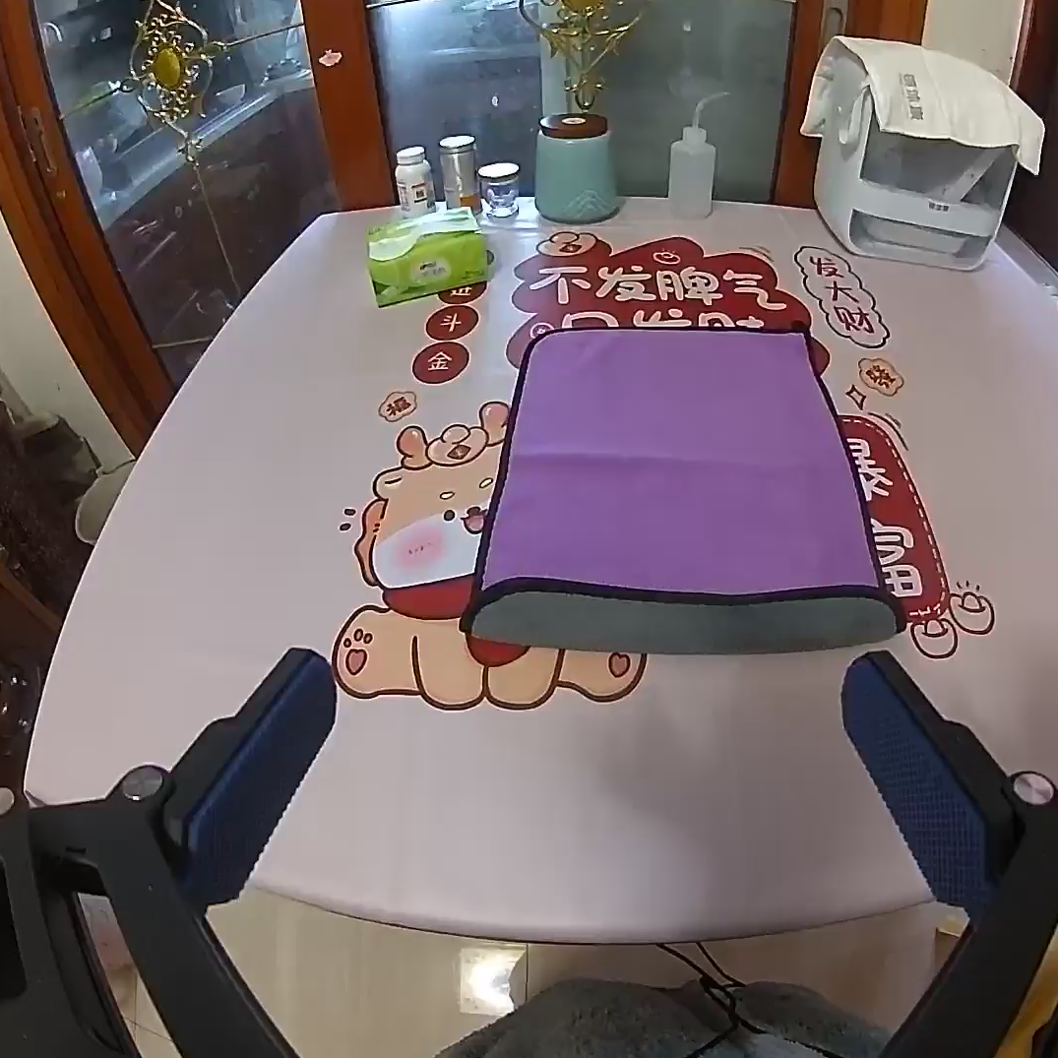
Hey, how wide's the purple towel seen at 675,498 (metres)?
about 0.296 m

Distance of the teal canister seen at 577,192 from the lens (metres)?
about 0.734 m

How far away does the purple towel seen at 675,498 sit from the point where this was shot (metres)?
about 0.460 m

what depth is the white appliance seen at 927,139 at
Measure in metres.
about 0.588 m

